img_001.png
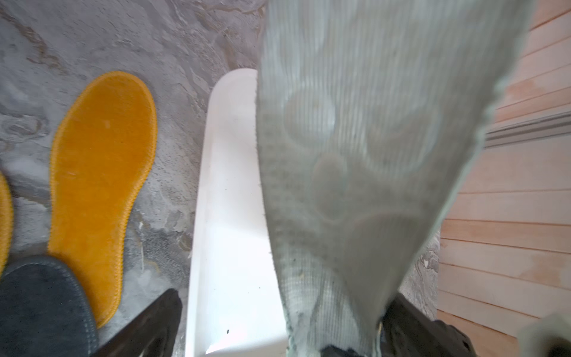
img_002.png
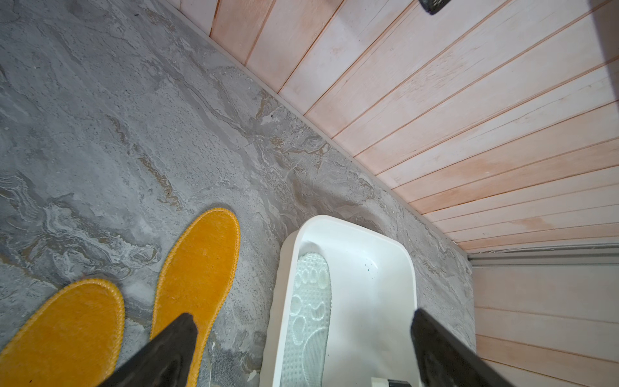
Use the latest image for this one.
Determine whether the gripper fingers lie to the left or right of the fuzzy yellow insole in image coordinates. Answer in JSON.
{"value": "right"}
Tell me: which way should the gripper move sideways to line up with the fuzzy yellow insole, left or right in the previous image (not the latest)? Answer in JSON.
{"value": "left"}
